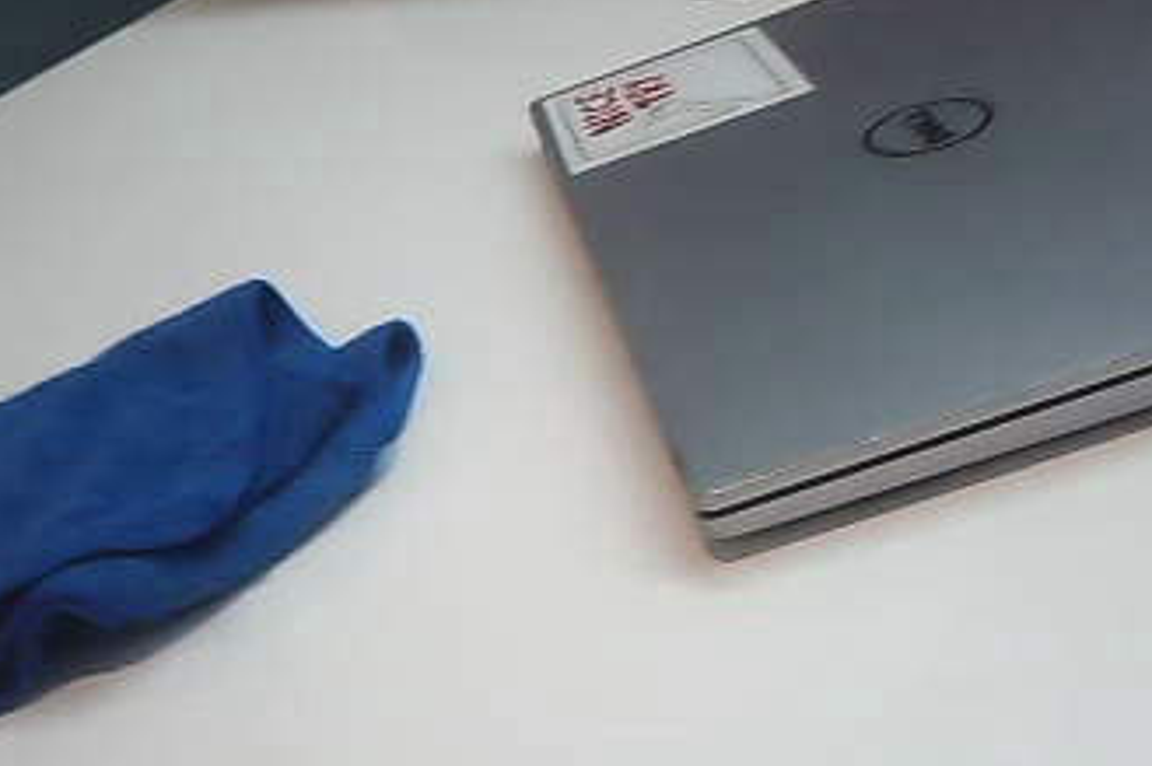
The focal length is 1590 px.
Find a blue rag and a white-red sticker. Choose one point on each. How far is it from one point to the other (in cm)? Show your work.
Blue rag: at (113, 498), depth ≈ 45.9 cm
White-red sticker: at (688, 89), depth ≈ 59.9 cm
Offset across the image ≈ 23.4 cm
Depth offset = 59.9 − 45.9 = 14.0 cm
Distance = √(offset across the image² + depth offset²) = √(23.4² + 14.0²) = 27.3 cm
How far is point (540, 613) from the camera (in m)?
0.380
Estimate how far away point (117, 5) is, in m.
3.223
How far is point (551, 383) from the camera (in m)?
0.479
